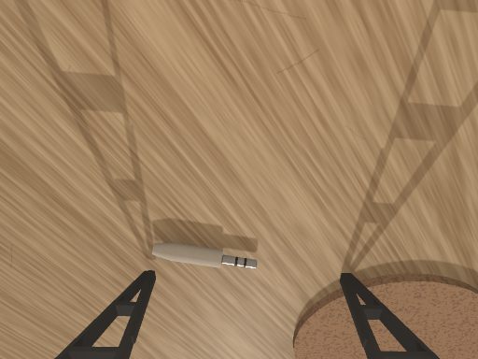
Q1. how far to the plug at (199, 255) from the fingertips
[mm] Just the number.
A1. 23

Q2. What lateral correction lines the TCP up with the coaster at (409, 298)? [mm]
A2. right: 67

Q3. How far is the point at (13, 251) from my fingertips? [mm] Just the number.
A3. 100

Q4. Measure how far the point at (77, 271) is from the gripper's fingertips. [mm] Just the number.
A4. 75

